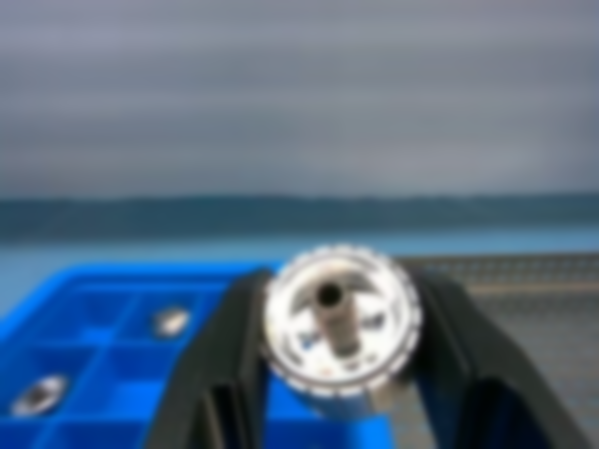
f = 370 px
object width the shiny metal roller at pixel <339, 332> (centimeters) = 3.2
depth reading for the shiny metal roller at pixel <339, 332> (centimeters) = 7.7
